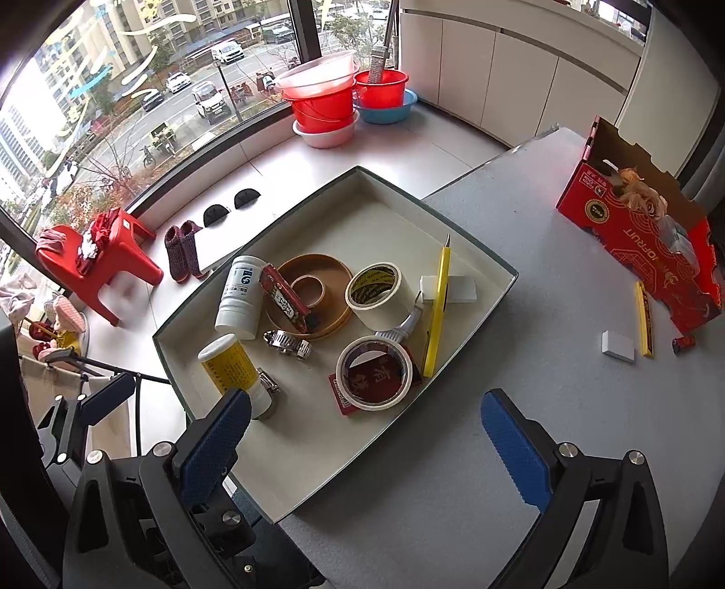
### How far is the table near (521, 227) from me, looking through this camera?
27.9 centimeters

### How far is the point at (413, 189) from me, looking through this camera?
103.1 centimeters

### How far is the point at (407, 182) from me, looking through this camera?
104.9 centimeters

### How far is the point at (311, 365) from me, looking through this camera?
23.1 centimeters

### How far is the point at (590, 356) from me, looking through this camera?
21.4 centimeters

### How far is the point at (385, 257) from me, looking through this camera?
27.0 centimeters

